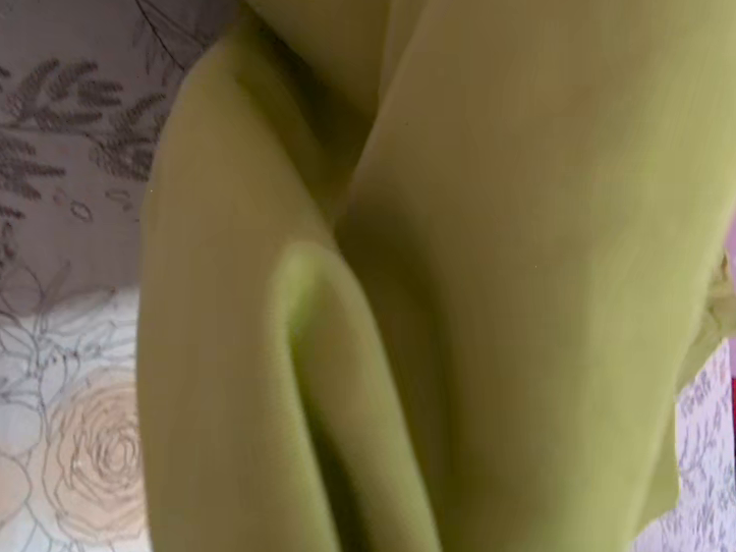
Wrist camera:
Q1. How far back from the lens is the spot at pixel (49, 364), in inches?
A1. 6.0 inches, roughly.

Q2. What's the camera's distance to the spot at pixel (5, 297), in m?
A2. About 0.146 meters.

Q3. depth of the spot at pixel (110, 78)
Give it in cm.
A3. Maybe 16.6 centimeters.

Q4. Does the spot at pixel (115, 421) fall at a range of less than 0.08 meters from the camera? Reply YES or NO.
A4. NO

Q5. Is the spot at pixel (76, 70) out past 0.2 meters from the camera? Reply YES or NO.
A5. NO

